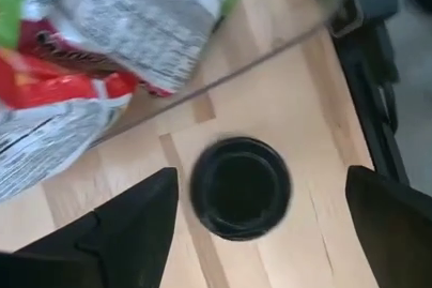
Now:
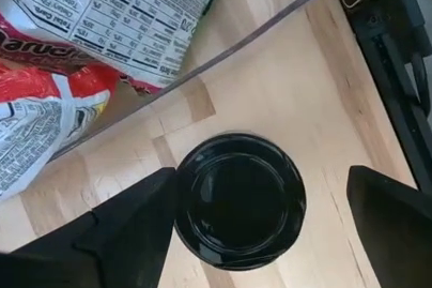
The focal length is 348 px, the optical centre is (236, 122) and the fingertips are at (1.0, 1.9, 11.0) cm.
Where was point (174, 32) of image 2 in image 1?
[188, 48]
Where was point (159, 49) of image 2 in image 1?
[175, 62]
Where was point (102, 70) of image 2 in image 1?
[126, 75]
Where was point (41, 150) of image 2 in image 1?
[83, 140]
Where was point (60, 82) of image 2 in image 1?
[99, 86]
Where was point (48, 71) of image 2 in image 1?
[91, 76]
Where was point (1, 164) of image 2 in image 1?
[52, 148]
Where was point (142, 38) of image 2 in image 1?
[163, 52]
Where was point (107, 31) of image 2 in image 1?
[137, 47]
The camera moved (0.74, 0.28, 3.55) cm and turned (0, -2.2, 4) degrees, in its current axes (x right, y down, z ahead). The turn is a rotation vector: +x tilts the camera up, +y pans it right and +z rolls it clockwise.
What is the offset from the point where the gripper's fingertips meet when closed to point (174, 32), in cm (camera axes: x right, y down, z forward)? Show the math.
Match in image 1: (188, 48)
Lens distortion: small
With the camera's turn undone = (188, 48) rotated by (0, 2.2, -4) degrees = (197, 51)
Disparity in x = 197 - 174 = 23 px
Pixels from centre = 197 - 236 = -39 px
Depth = (focal length × move right - pixels from centre × move ahead) / disparity = (348 × 0.74 - (-39) × 3.55) / 23 = (257.52 - (-138.45)) / 23 = 395.97 / 23 = 17.2 cm
Right of the camera = (x - centre x) × depth / focal length = (174 - 236) × 17.2 / 348 = -3.1 cm
Down from the camera = (y - centre y) × depth / focal length = (32 - 122) × 17.2 / 348 = -4.4 cm
From the fingertips = (right, down, depth) - fingertips = (-3.1, -4.4, 17.2) - (1.0, 1.9, 11.0) = (-4.1, -6.3, 6.2) cm
Would the fingertips close on that exact spot? no
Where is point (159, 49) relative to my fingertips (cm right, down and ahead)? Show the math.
Match in image 1: (175, 62)
Lens distortion: small
With the camera's turn undone = (175, 62) rotated by (0, 2.2, -4) degrees = (185, 66)
Disparity in x = 185 - 159 = 26 px
Pixels from centre = 185 - 236 = -51 px
Depth = (focal length × move right - pixels from centre × move ahead) / disparity = (348 × 0.74 - (-51) × 3.55) / 26 = (257.52 - (-181.05)) / 26 = 438.57 / 26 = 16.9 cm
Right of the camera = (x - centre x) × depth / focal length = (159 - 236) × 16.9 / 348 = -3.7 cm
Down from the camera = (y - centre y) × depth / focal length = (49 - 122) × 16.9 / 348 = -3.5 cm
From the fingertips = (right, down, depth) - fingertips = (-3.7, -3.5, 16.9) - (1.0, 1.9, 11.0) = (-4.7, -5.4, 5.9) cm
Would the fingertips close on that exact spot? no
